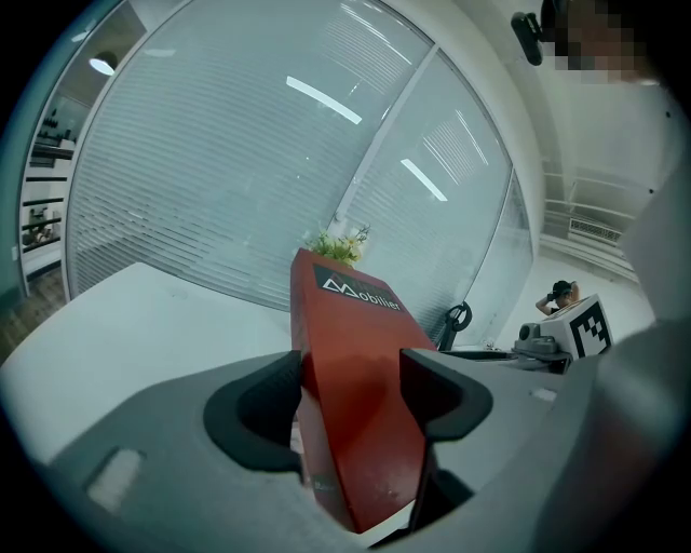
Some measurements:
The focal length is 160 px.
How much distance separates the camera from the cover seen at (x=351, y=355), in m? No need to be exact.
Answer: ~0.09 metres
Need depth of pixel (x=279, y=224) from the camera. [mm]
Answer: ~467 millimetres
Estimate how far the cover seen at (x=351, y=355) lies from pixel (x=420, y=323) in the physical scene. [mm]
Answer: ~961 millimetres
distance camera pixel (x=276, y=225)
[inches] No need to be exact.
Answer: ~18 inches
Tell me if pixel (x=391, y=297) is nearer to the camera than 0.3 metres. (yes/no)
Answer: yes
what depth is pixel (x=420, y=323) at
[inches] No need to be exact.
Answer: ~36 inches
